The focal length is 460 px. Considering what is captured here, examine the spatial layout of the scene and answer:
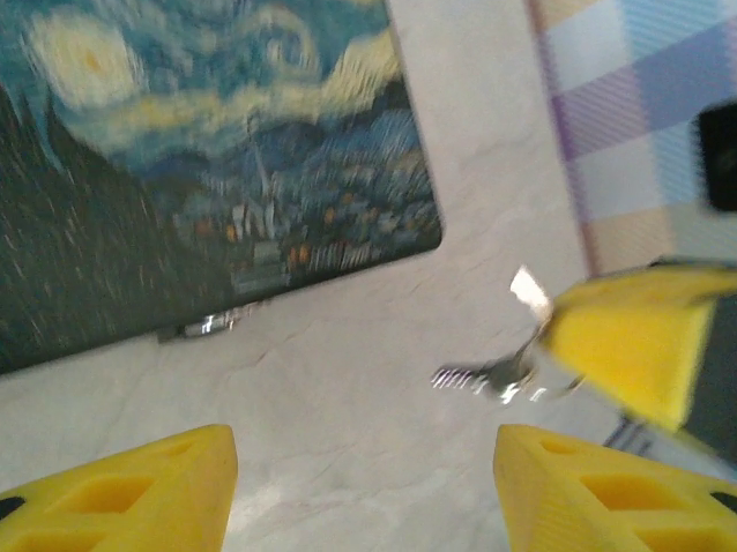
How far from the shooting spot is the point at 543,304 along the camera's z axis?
134mm

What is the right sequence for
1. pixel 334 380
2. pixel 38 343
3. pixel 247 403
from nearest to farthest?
pixel 38 343 → pixel 247 403 → pixel 334 380

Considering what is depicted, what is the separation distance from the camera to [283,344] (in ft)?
0.895

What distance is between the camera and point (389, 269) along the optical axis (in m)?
0.339

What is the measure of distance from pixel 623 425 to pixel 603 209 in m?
0.281

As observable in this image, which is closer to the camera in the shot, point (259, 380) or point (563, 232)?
point (259, 380)

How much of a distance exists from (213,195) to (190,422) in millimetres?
128

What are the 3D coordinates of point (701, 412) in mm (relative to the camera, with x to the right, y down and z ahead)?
(89, 37, 121)

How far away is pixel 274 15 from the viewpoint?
19.3 centimetres

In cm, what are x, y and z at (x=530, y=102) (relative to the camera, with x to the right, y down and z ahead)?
(18.7, -20.1, 52.4)

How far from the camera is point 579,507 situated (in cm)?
6.1

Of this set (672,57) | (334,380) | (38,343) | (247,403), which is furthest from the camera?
(672,57)

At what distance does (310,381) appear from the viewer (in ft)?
0.923

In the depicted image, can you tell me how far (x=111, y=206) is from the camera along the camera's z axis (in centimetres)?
14.3

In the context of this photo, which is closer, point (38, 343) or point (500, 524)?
point (38, 343)

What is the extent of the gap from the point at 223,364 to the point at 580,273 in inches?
17.80

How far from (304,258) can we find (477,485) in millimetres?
284

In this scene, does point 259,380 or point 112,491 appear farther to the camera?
point 259,380

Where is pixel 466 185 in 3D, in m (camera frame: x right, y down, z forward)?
(0.089, -0.083, 0.416)

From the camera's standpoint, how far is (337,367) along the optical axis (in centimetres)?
29.7

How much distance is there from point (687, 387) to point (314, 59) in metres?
0.188

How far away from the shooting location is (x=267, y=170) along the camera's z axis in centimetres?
18.2

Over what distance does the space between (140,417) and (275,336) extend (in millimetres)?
83
